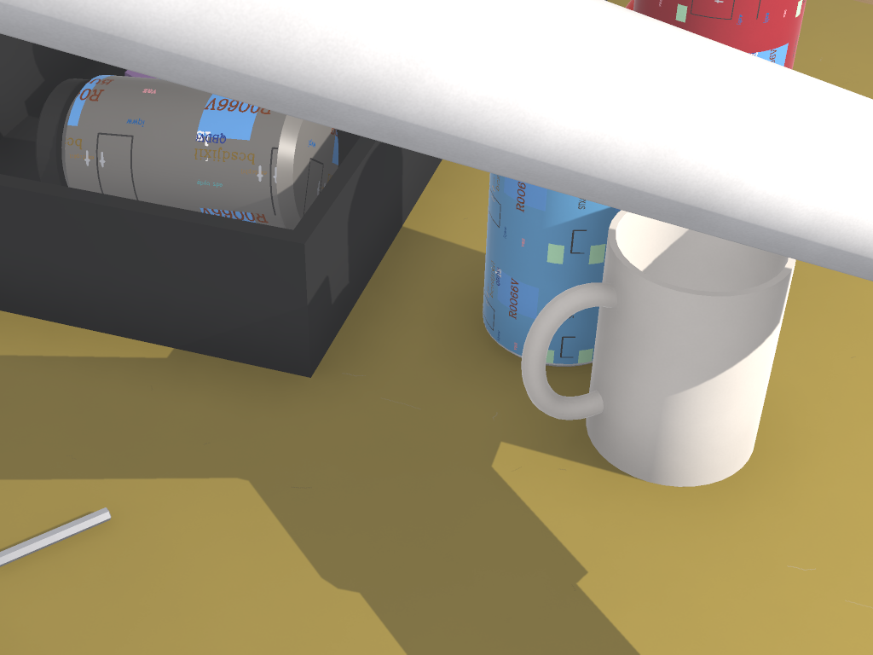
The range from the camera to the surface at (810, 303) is 67.3 cm.
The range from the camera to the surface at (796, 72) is 38.0 cm.
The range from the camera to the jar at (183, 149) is 64.1 cm.
